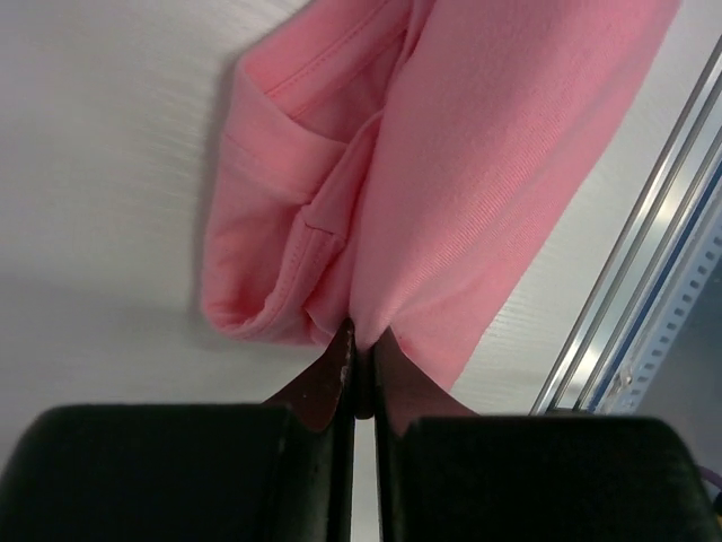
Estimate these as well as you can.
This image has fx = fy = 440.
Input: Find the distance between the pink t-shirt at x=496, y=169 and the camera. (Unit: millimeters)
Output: 131 mm
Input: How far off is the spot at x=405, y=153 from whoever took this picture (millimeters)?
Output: 135 mm
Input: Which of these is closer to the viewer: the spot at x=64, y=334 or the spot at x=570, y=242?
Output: the spot at x=64, y=334
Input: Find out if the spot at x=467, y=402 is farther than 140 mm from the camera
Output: yes
